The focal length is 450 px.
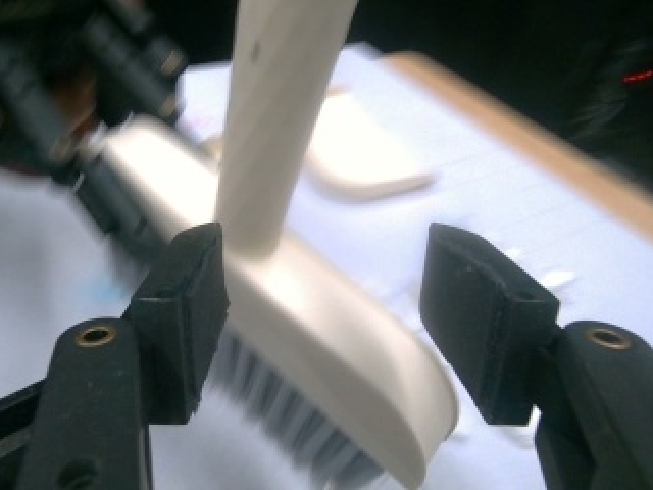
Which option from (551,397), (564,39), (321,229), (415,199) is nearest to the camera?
(551,397)

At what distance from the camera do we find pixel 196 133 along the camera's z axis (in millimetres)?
416

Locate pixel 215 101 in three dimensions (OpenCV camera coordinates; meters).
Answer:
(-0.120, -0.154, 0.466)

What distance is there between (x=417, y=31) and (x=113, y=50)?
1.360 meters

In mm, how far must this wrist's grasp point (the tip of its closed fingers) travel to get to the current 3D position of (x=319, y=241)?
221

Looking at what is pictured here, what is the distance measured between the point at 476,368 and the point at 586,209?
1.281 ft

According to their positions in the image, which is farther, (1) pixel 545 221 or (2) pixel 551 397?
(1) pixel 545 221

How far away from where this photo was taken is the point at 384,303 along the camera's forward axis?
30.1 cm

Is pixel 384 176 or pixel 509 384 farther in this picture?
pixel 384 176

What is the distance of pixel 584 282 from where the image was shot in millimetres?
344

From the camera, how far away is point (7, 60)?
0.462 ft

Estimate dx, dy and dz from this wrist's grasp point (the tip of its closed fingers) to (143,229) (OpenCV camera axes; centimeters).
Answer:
(-5.8, -1.1, 2.7)

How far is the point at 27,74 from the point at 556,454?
181 mm

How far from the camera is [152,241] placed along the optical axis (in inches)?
5.48

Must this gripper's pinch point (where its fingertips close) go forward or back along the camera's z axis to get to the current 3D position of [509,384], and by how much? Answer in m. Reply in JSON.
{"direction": "back", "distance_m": 0.034}

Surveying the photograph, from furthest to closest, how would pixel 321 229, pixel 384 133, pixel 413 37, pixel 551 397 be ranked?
1. pixel 413 37
2. pixel 384 133
3. pixel 321 229
4. pixel 551 397

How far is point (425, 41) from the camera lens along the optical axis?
137.0cm

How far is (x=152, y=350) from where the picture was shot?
0.219 ft

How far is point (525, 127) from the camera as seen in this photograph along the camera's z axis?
1.812 feet

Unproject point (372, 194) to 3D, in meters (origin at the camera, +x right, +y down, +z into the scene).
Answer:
(0.037, -0.042, 0.377)

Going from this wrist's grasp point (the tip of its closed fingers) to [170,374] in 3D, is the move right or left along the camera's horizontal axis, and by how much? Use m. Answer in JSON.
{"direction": "left", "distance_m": 0.024}

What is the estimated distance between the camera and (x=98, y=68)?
0.528 feet

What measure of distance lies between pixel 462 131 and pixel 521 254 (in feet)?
0.600

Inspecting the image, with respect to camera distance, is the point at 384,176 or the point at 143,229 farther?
the point at 384,176

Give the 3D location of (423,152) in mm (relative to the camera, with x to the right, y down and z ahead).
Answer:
(94, -92, 447)

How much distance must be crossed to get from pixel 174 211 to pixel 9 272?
0.221 metres

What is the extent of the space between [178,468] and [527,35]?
1.573m
